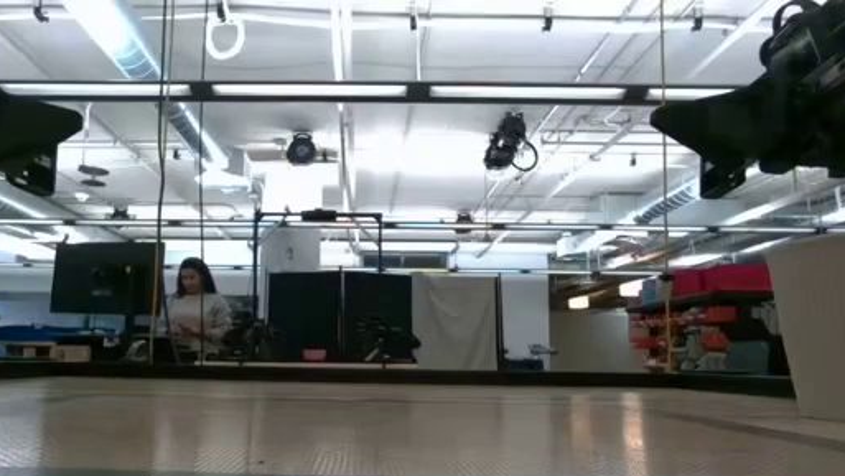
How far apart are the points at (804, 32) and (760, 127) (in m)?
0.08
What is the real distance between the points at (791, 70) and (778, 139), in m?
0.09
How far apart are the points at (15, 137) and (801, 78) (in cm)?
55.9
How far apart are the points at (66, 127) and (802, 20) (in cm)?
52.0
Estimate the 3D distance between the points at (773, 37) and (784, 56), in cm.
1.9
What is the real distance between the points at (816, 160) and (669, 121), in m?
0.10
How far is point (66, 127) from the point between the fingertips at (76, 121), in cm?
1.0
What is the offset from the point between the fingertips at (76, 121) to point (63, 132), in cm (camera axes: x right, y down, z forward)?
-0.8, 0.9, -0.2
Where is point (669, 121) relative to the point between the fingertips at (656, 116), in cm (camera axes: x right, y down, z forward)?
0.5, 0.7, -0.9
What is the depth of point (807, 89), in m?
0.35
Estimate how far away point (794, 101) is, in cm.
36.0
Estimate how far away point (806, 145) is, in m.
0.37
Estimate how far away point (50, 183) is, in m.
0.46
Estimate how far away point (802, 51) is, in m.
0.39
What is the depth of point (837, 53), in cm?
37.0
